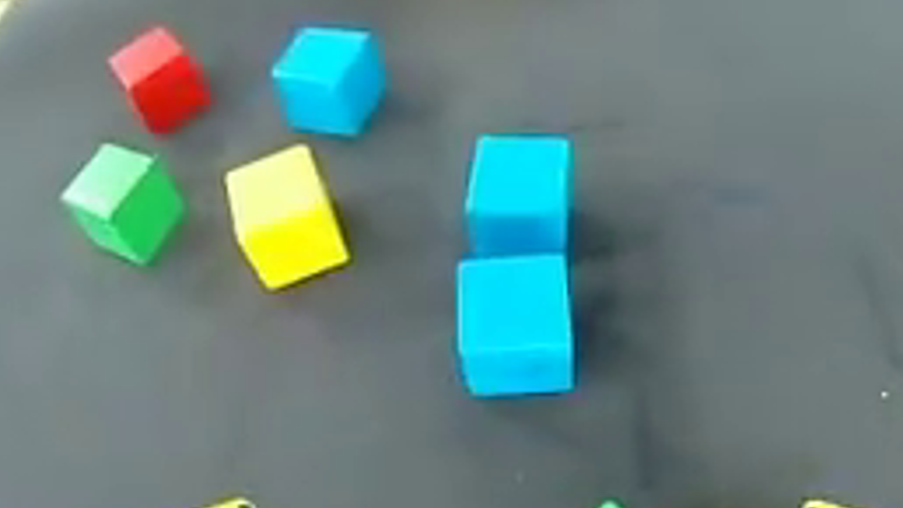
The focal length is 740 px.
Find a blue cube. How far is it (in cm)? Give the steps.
Position in the image: (512, 299)
Edges: (514, 257), (514, 394)
Size in pixels = 394 - 257 = 137 px
Real size ~ 3.8 cm
Distance = focal length * real size / size in pixels = 740 * 3.8 / 137 = 20.5 cm
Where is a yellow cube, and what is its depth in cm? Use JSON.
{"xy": [278, 201], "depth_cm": 22.2}
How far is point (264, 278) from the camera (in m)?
0.233
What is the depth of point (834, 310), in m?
0.228
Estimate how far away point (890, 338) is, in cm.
22.1
